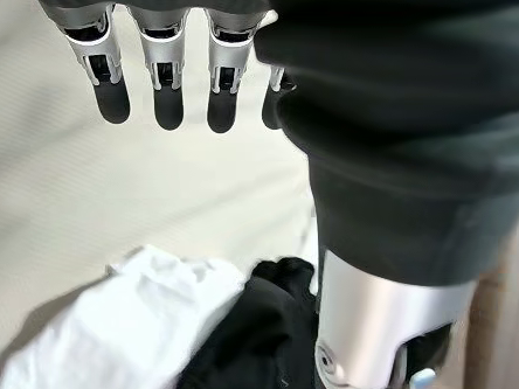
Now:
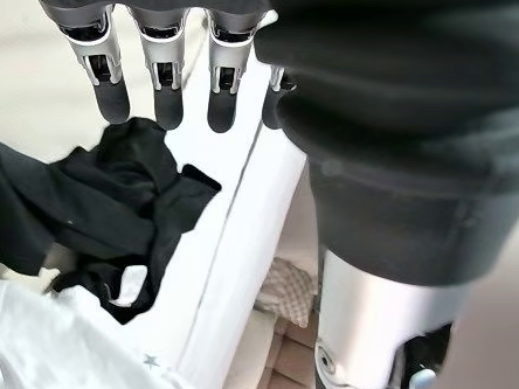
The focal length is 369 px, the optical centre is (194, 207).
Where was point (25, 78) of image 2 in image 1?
[196, 233]
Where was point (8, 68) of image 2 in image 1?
[185, 226]
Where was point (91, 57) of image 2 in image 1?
on the gripper
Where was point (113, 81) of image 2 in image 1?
on the gripper
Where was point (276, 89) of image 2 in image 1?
on the gripper
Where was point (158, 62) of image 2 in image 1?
on the gripper
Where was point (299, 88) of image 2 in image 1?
on the gripper
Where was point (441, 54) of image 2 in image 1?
on the gripper
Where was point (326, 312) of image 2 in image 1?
on the gripper
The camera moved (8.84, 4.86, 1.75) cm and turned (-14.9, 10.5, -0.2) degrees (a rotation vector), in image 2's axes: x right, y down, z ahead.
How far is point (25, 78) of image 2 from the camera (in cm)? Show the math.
In image 1: (196, 233)
Lens distortion: small
Corrected for the turn = (196, 233) rotated by (14.9, -10.5, 0.2) degrees = (127, 135)
Disparity in x = 127 − 25 = 102 px
Pixels from centre = 127 − 194 = -67 px
Depth = (focal length × move right − pixels from centre × move ahead) ÷ disparity = (369 × 8.84 − (-67) × 1.75) ÷ 102 = (3261.96 − (-117.25)) ÷ 102 = 3379.21 ÷ 102 = 33.1 cm
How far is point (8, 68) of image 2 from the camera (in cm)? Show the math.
In image 1: (185, 226)
Lens distortion: small
Corrected for the turn = (185, 226) rotated by (14.9, -10.5, 0.2) degrees = (115, 128)
Disparity in x = 115 − 8 = 107 px
Pixels from centre = 115 − 194 = -79 px
Depth = (focal length × move right − pixels from centre × move ahead) ÷ disparity = (369 × 8.84 − (-79) × 1.75) ÷ 107 = (3261.96 − (-138.25)) ÷ 107 = 3400.21 ÷ 107 = 31.8 cm
